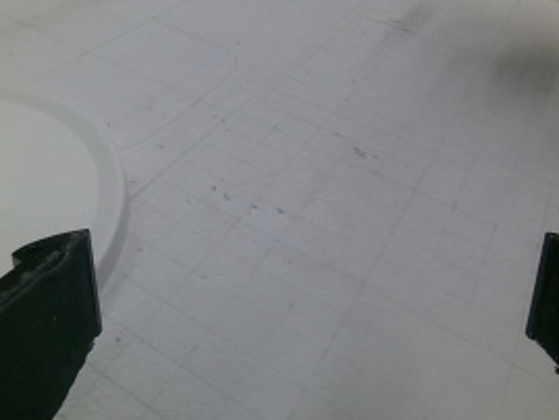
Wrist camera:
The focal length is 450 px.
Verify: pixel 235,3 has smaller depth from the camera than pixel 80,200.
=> no
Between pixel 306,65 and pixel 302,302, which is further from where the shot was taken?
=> pixel 306,65
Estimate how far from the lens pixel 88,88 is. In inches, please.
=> approximately 11.7 inches
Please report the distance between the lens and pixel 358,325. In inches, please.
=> approximately 7.8 inches
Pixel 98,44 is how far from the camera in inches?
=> approximately 13.2 inches
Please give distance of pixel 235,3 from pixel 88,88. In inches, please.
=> approximately 7.1 inches
